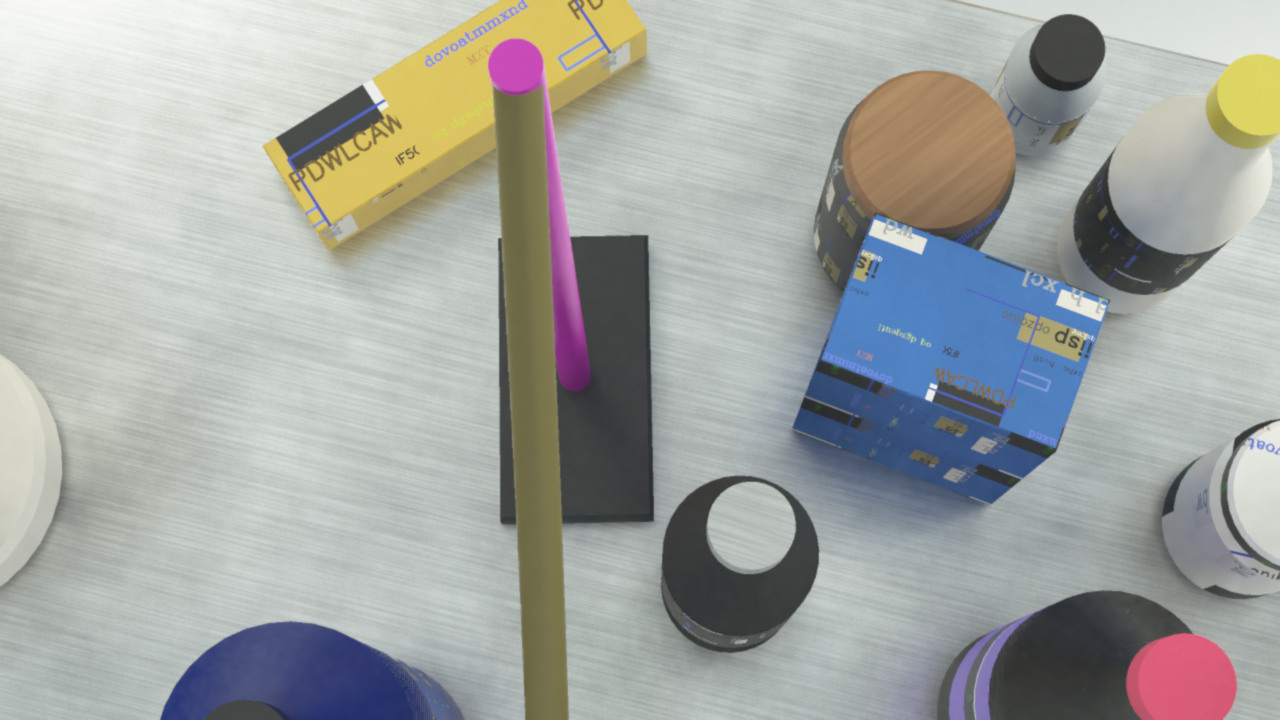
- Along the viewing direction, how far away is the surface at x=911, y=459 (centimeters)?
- 94.8 centimeters
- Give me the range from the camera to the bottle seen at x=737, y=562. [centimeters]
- 74.9 centimeters
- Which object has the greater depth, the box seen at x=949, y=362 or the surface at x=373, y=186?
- The surface at x=373, y=186
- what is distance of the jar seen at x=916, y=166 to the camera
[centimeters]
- 87.0 centimeters
